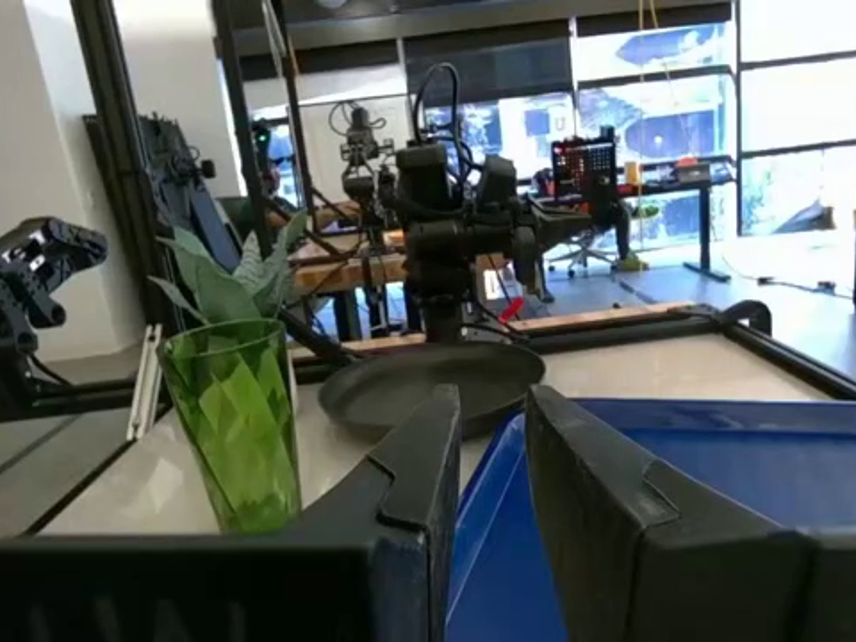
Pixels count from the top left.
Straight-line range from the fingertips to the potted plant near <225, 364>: 13.8 inches.
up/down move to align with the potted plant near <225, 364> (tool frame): 4.7 inches down.
